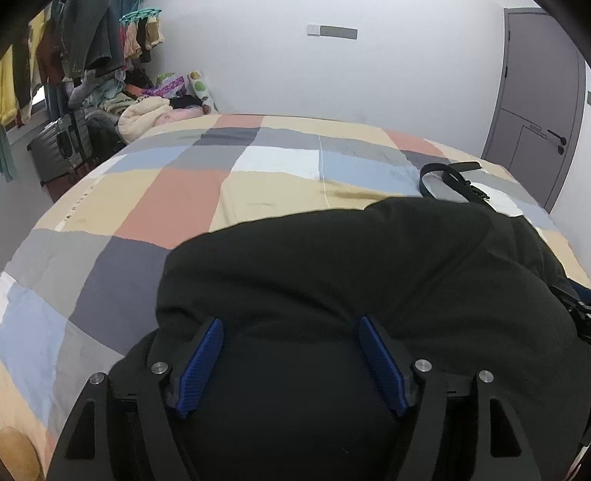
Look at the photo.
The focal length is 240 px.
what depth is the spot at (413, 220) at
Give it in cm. I'd say 13.9 cm.
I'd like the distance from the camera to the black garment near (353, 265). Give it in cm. Depth: 12.6 cm.
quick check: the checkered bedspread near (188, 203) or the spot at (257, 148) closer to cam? The checkered bedspread near (188, 203) is nearer the lens.
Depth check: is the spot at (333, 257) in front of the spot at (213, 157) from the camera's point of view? Yep.
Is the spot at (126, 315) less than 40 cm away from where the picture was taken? Yep.
